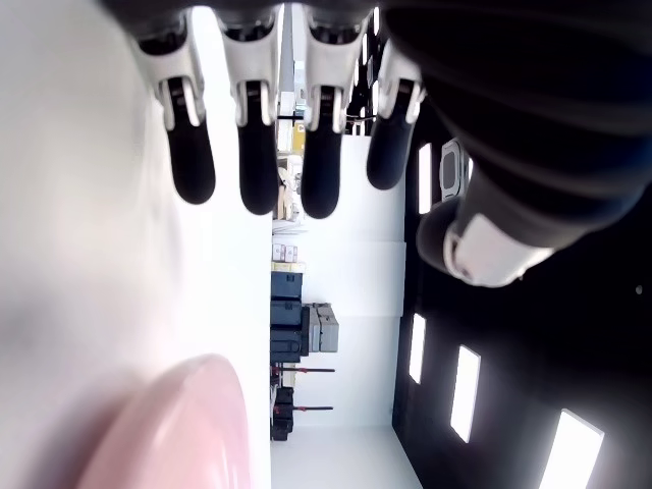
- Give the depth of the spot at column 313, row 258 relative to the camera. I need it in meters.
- 4.63 m from the camera.
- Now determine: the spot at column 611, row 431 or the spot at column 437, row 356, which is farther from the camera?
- That's the spot at column 437, row 356.
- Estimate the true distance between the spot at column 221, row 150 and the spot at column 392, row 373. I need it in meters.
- Around 4.80 m, point to point.
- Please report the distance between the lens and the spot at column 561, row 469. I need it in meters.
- The spot at column 561, row 469 sits about 1.92 m away.
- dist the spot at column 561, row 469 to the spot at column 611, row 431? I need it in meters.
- It comes to 0.38 m.
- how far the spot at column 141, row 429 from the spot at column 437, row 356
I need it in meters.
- approx 4.23 m
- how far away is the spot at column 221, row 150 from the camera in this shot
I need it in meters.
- That's 0.23 m.
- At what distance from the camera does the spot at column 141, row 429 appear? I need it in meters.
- Around 0.06 m.
